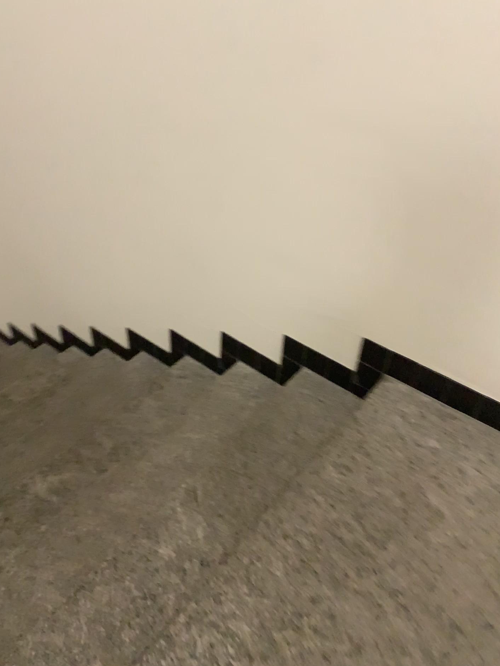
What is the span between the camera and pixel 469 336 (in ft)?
5.20

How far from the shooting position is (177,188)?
2.01 meters

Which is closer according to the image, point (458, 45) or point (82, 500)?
point (458, 45)

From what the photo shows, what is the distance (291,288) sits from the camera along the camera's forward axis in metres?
1.92

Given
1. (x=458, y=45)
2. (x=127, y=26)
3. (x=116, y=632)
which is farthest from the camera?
(x=127, y=26)

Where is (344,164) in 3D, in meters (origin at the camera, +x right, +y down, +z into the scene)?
(0.26, -0.46, 1.55)

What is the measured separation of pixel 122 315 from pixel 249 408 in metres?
0.96

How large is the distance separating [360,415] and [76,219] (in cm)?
156

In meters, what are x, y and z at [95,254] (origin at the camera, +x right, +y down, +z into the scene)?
(-0.70, -0.36, 2.57)

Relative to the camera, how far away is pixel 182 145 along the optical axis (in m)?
1.89

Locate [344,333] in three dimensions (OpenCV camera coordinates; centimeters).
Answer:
(31, 0, 187)

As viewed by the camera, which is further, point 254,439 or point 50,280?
point 50,280

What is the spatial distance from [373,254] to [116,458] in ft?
3.71

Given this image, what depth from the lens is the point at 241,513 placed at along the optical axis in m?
1.57

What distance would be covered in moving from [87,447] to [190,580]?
87cm

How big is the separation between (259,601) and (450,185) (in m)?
1.08

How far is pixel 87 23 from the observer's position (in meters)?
1.88

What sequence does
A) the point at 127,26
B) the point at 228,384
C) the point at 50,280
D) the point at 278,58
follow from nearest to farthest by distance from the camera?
the point at 278,58 → the point at 127,26 → the point at 228,384 → the point at 50,280

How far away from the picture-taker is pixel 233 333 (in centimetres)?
223

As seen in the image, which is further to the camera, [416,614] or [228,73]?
[228,73]

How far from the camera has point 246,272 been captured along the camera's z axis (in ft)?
6.61

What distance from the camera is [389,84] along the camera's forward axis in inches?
53.4

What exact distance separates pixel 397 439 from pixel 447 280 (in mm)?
474
